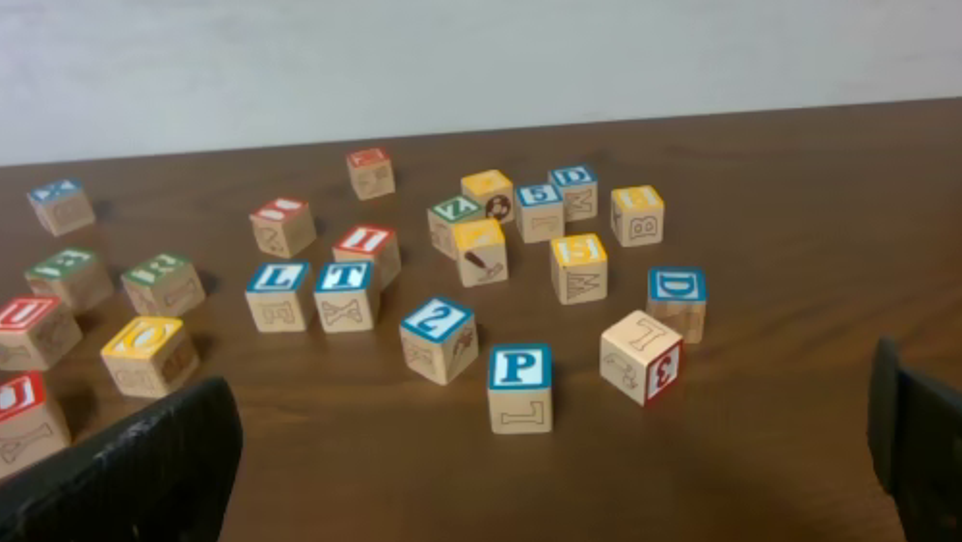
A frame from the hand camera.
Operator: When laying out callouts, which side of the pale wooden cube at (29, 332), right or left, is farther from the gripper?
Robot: left
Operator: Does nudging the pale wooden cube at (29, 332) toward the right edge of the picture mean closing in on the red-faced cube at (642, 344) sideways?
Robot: yes
